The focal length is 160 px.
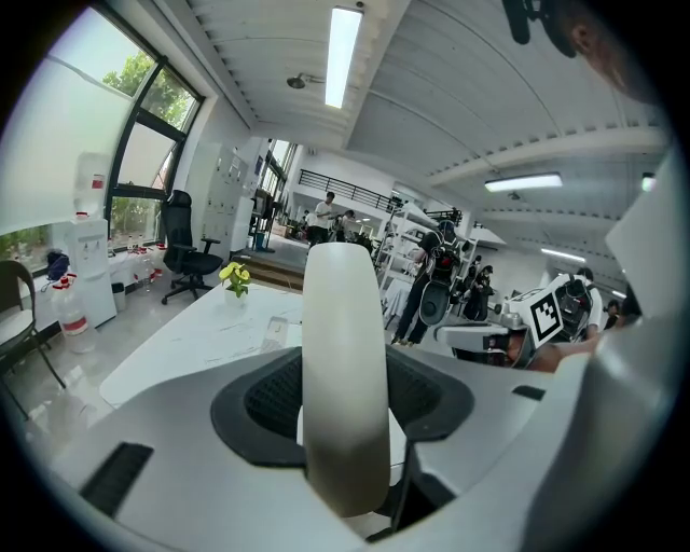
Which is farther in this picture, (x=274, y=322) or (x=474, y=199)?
(x=474, y=199)

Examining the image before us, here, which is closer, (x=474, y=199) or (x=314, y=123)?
(x=314, y=123)

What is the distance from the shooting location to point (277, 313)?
583 millimetres

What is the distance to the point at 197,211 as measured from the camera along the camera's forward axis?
1.549 m

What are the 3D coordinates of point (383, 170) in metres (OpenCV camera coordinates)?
(0.820, -2.156, 3.045)

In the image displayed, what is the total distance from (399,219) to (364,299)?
335.7 centimetres

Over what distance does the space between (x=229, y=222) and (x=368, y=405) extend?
3029 millimetres

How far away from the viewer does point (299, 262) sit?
138.75 inches

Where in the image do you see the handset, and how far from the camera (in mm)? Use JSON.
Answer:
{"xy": [346, 410], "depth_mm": 71}

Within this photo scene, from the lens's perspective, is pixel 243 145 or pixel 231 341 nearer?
pixel 231 341

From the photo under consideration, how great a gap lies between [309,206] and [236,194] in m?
2.879

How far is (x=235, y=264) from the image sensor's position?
1.688 feet

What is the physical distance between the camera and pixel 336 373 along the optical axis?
78 millimetres

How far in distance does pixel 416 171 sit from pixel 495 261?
4.011 m

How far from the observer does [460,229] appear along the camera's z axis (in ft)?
12.021

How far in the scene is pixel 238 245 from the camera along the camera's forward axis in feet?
9.234

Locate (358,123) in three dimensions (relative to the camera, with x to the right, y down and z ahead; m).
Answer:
(0.217, -2.310, 1.970)

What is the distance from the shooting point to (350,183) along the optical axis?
4.501 metres
